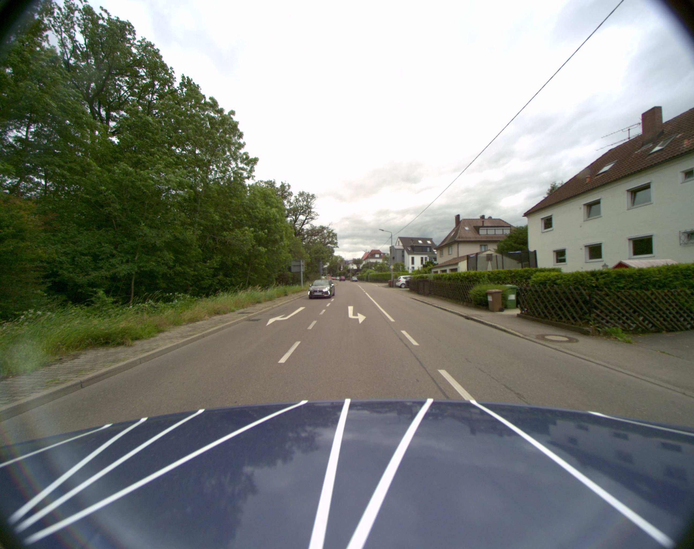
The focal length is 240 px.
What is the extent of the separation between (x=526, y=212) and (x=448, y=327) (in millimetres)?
20140

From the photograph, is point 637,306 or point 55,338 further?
point 637,306

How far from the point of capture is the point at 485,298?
1067cm

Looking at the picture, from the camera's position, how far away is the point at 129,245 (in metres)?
12.4

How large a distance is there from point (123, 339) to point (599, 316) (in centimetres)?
1155

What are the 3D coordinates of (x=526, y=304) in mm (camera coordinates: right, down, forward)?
(6264, 953, 8552)

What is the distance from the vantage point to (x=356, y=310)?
12151 mm

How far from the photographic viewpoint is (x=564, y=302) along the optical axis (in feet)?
23.5

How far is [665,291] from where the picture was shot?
613 cm

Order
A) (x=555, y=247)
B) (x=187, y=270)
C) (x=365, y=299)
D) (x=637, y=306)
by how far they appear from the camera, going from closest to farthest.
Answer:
(x=637, y=306)
(x=187, y=270)
(x=365, y=299)
(x=555, y=247)

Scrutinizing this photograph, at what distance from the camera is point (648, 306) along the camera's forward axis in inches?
233

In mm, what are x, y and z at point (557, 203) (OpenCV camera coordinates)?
(15886, -5579, 18526)

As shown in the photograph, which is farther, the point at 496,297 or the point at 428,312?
the point at 428,312

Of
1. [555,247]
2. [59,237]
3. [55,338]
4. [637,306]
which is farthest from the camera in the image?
[555,247]

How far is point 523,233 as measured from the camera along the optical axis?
26.1m

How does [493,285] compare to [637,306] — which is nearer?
[637,306]

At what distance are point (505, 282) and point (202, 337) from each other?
1280 cm

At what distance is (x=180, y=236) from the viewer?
14.4 metres

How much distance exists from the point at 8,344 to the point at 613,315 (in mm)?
13008

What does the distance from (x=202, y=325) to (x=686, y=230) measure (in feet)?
71.8

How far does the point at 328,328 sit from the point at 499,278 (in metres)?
8.95

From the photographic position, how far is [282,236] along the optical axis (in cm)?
2251

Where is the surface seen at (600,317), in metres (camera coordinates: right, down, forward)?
(6.47, 1.03, 6.24)
